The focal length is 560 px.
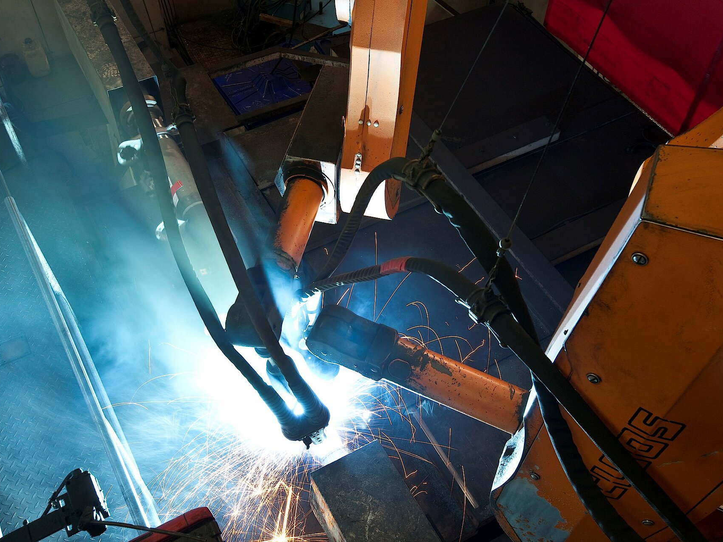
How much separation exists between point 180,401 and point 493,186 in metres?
2.26

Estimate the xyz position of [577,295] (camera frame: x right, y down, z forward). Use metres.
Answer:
(0.47, 0.05, 1.22)

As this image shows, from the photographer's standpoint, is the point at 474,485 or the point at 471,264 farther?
the point at 471,264

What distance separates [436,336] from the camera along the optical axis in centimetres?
283

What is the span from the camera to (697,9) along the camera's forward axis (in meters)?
3.52

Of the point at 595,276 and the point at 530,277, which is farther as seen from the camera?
the point at 530,277

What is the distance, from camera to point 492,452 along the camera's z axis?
2447 millimetres

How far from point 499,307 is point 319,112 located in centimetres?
143

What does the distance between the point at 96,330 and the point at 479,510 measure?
7.27 feet

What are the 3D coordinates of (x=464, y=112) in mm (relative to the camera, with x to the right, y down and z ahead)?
(726, -1115, 3951)

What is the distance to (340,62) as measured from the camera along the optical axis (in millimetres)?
2760

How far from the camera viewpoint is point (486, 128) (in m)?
3.84

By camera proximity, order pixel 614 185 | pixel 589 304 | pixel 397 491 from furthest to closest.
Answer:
pixel 614 185
pixel 397 491
pixel 589 304

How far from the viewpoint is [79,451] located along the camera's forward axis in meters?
2.85

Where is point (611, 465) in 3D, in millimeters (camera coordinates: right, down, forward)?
(563, 436, 1260)

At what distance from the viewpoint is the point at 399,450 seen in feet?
8.22

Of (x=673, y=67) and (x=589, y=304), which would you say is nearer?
(x=589, y=304)

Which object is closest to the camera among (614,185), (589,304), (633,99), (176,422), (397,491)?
(589,304)

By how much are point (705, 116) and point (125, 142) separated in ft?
12.0

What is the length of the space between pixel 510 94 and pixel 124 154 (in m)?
2.82

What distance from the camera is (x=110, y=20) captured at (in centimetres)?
155

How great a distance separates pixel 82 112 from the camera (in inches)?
173

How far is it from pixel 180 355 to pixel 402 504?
142cm
